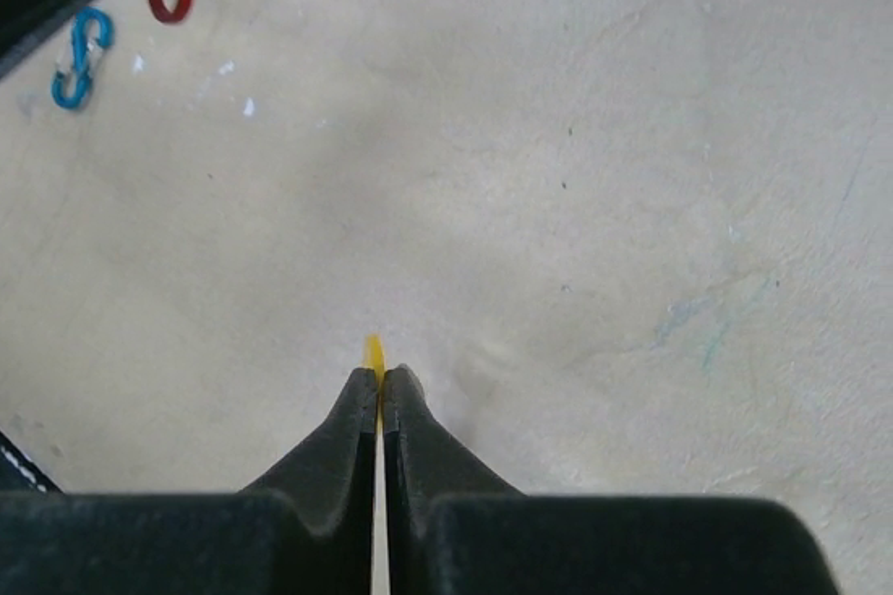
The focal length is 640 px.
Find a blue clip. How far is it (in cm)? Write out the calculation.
Location: (80, 44)
Opposite edges: (65, 107), (100, 11)
Apparent span = sqrt((100 - 65)**2 + (107 - 11)**2) = 102 px
Physical span ~ 5.0 cm
Distance = focal length * physical span / apparent span = 640 * 5.0 / 102 = 31.4 cm
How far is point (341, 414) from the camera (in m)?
0.112
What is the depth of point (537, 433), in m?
0.223
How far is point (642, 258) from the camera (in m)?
0.203
